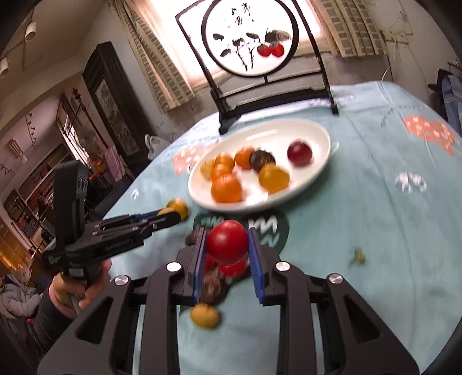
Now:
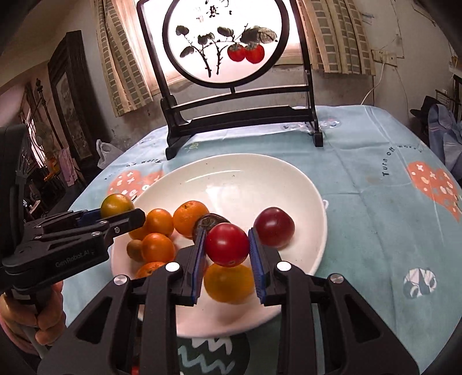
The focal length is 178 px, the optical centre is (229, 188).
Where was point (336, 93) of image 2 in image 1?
[358, 75]
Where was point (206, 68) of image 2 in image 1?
[242, 64]
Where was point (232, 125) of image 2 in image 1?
[268, 106]
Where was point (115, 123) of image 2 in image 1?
[160, 120]
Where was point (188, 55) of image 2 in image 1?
[226, 55]
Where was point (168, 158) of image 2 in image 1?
[221, 133]
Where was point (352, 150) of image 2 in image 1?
[359, 113]
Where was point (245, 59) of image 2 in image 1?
[271, 55]
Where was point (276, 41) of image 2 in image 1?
[291, 38]
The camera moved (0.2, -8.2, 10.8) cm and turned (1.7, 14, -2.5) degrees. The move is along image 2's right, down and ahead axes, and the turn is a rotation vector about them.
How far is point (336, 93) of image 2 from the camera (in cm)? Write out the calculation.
In image 1: (358, 75)
Lens distortion: too large to triangulate
Depth by eye ≈ 75.2 cm
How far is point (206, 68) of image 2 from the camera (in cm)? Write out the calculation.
In image 1: (242, 64)
Lens distortion: too large to triangulate
Depth by eye ≈ 33.8 cm
